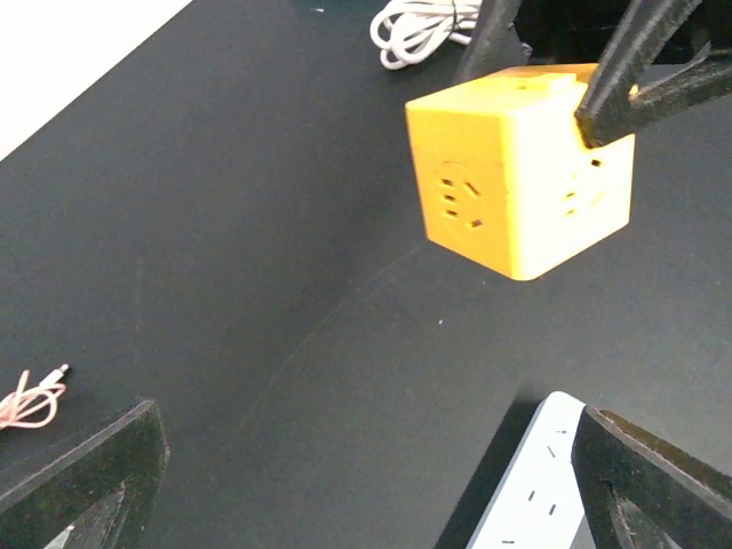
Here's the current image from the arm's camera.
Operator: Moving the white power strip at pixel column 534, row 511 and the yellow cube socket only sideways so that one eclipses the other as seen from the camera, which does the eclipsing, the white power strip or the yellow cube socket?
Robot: the yellow cube socket
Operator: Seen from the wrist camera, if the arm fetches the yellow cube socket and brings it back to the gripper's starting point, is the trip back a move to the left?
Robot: yes
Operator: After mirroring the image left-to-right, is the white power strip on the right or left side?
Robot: left
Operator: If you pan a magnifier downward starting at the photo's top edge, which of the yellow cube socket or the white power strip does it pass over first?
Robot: the yellow cube socket
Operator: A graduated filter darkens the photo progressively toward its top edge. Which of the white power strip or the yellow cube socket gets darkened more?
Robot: the yellow cube socket
